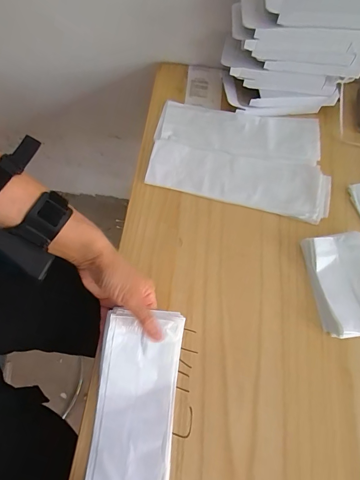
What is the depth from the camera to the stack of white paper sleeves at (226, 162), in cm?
51.0
